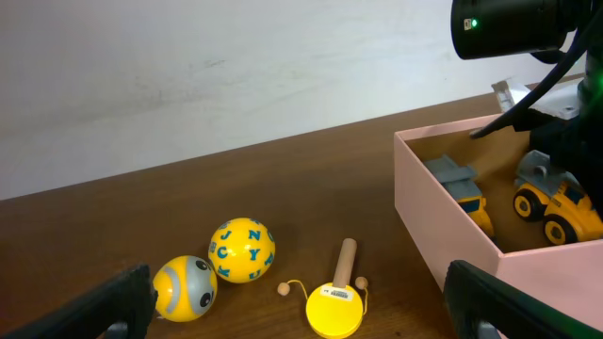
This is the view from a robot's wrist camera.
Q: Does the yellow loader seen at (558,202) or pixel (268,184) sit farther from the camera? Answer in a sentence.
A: Ranking the yellow loader seen at (558,202) and pixel (268,184) by depth, the farther comes out as pixel (268,184).
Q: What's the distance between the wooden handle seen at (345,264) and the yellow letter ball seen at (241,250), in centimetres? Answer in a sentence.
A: The 3D distance between the wooden handle seen at (345,264) and the yellow letter ball seen at (241,250) comes to 10.1 cm.
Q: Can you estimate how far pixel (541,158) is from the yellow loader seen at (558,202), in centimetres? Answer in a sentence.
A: The real-world distance between the yellow loader seen at (558,202) and pixel (541,158) is approximately 4.4 cm.
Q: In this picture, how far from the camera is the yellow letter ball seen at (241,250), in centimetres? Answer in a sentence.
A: Measured from the camera, the yellow letter ball seen at (241,250) is 28.0 cm away.
